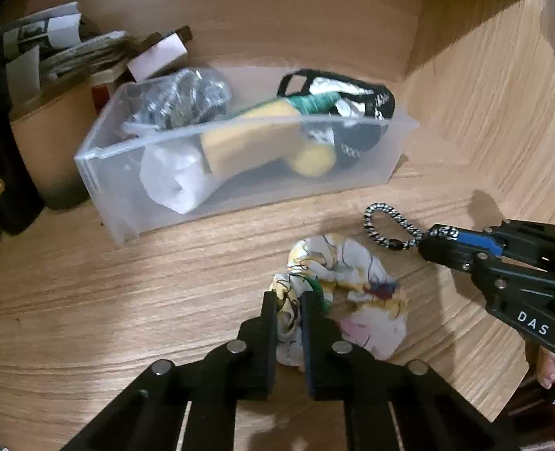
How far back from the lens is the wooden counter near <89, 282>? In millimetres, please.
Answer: Depth: 128 mm.
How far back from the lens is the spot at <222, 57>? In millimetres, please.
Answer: Depth: 306 mm.
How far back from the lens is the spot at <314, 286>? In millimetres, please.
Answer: Depth: 126 mm.
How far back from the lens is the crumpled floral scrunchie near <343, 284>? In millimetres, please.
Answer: Depth: 129 mm.
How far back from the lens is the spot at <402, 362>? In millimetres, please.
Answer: Depth: 114 mm.
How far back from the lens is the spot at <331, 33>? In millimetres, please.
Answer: Depth: 318 mm.
